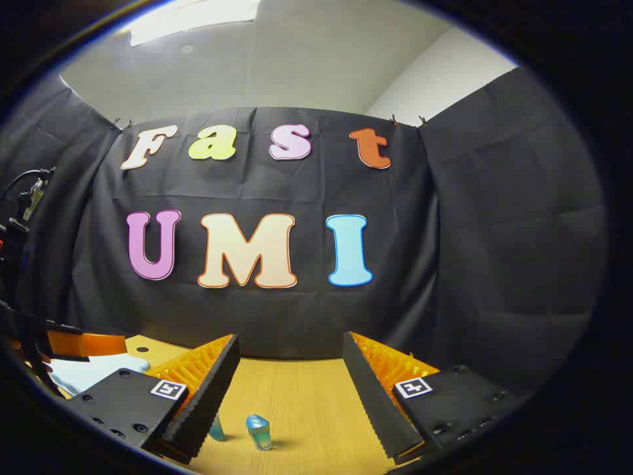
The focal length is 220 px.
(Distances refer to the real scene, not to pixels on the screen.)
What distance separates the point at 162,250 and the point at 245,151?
0.630m

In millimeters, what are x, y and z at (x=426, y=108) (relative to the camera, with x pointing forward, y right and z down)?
(1364, 1025, -1304)

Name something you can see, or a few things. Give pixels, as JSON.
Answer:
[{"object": "stand", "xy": [13, 231]}, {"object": "suitcase", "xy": [89, 373]}]

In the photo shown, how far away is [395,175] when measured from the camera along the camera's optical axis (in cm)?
99.8

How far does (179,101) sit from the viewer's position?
1.928m

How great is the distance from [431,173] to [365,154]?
1.294 feet

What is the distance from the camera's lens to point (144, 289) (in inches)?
24.10

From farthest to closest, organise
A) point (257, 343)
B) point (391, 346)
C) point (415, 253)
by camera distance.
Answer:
point (415, 253)
point (391, 346)
point (257, 343)

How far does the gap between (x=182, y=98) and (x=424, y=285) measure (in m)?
3.587

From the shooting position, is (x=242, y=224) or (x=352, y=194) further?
(x=352, y=194)

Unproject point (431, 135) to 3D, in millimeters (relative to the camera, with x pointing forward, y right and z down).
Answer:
(1008, 718, -700)

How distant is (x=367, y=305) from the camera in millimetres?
772

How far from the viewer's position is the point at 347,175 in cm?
94.4

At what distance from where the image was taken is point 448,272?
81.9cm

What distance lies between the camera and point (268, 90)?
88.06 inches

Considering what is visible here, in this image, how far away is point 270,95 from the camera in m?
2.355

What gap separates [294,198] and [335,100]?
9.385 ft
